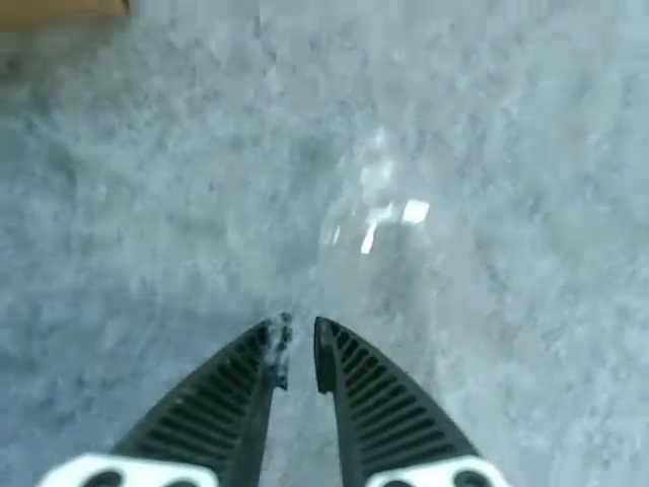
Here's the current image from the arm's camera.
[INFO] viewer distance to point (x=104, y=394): 131 millimeters
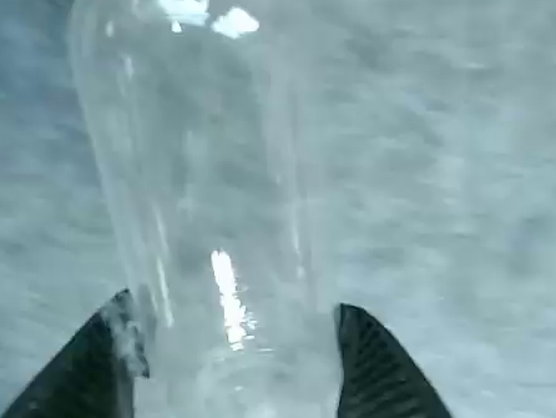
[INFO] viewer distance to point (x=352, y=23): 139 millimeters
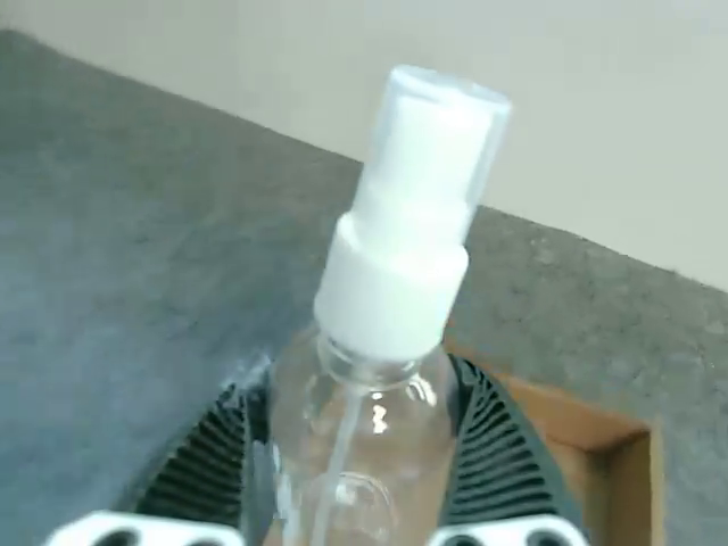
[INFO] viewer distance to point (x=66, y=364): 301 millimeters
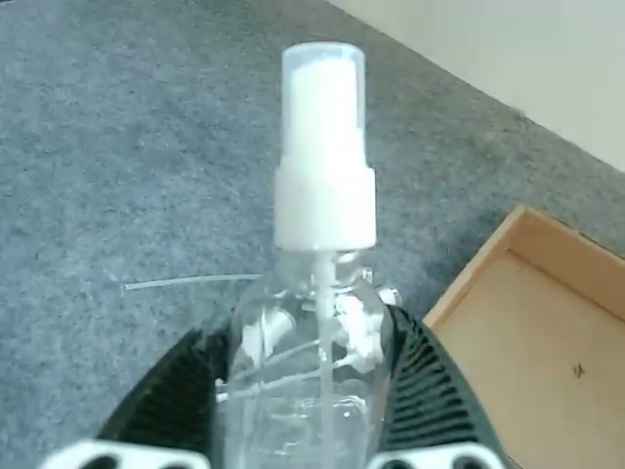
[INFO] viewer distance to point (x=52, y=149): 339 millimeters
